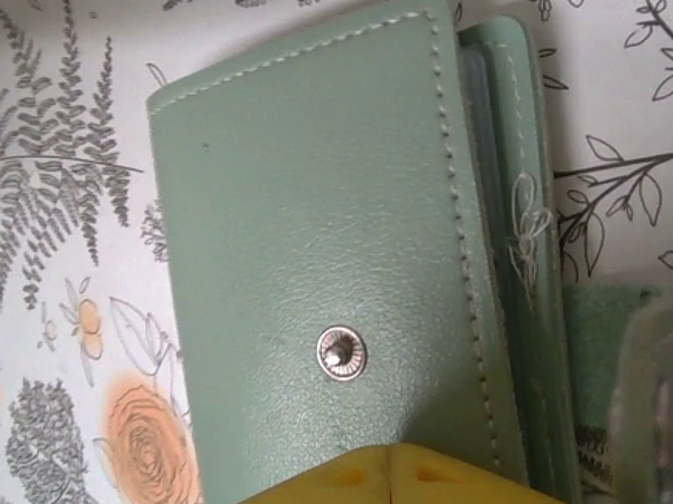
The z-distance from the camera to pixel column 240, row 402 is 11 cm.
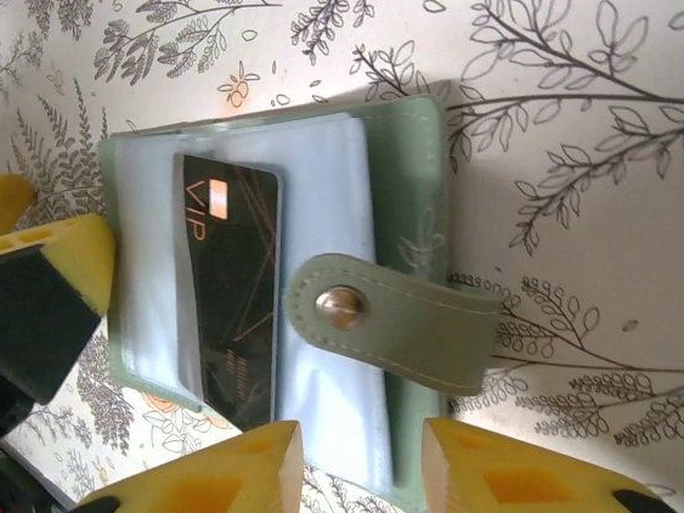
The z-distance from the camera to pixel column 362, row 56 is 12 cm.
